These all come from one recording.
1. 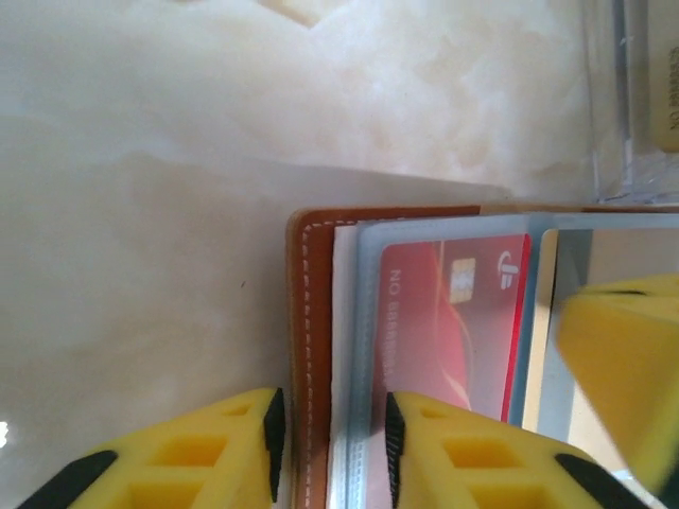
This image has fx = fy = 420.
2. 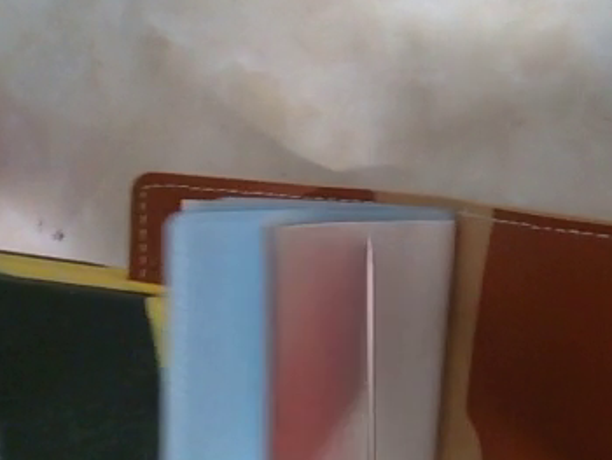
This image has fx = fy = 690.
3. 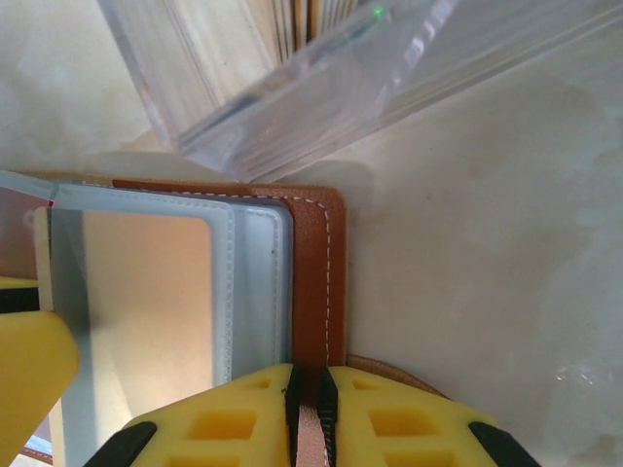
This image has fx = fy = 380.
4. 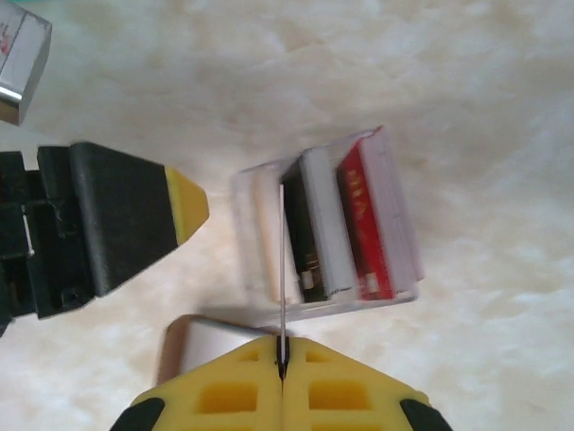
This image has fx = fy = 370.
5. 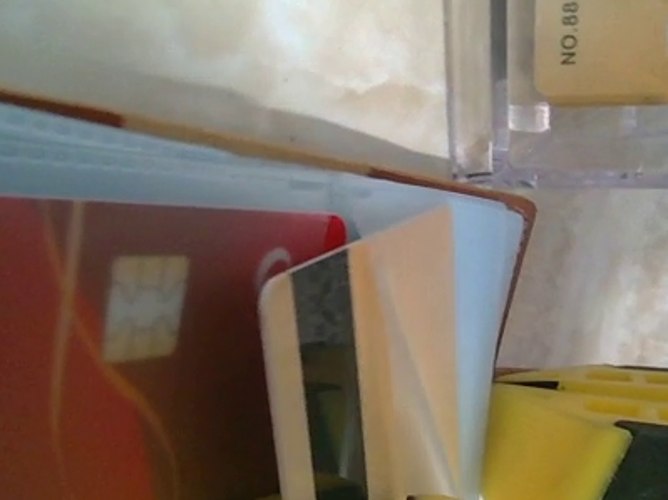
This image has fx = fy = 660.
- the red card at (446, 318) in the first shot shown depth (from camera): 101 mm
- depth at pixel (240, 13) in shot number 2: 189 mm
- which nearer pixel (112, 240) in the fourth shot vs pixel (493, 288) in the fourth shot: pixel (112, 240) in the fourth shot
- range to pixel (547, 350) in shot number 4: 241 mm
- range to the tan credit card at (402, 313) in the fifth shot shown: 96 mm
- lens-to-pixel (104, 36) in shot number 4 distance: 356 mm
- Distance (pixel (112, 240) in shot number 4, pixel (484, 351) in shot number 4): 240 mm
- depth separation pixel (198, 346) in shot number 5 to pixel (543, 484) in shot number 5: 36 mm
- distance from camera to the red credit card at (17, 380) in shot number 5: 62 mm
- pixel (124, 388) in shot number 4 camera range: 292 mm
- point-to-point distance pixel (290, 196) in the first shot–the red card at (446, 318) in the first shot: 47 mm
